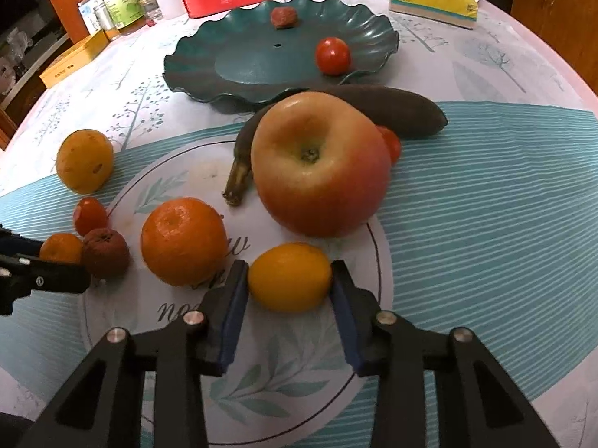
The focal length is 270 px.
Q: Is the width of the small yellow fruit at 289,277 too great for fingers that open to 0.053 metres?
1: Yes
2: No
A: 2
Q: In camera terms, the target is the blackened banana at 400,110: what left/right, up/down and forward/back move should the big apple at 319,163 make to get there?
1: right by 0.058 metres, up by 0.042 metres, forward by 0.045 metres
2: left by 0.058 metres, up by 0.042 metres, forward by 0.045 metres
3: left by 0.058 metres, down by 0.042 metres, forward by 0.045 metres
4: right by 0.058 metres, down by 0.042 metres, forward by 0.045 metres
A: 1
Q: With the mid-sized orange at 183,241 as the goal, is the required motion of the small reddish fruit at 284,17 to the left or to the right in the image?
1: right
2: left
A: 2
Q: Would a person carrying the small yellow fruit at 289,277 over to the mid-sized orange at 183,241 have to move it toward the right or the left side of the photo?
1: right
2: left
A: 2
Q: Looking at the frame, which way is the tissue box at 433,2 from the big apple, up or down?
1: down
2: up
A: 2
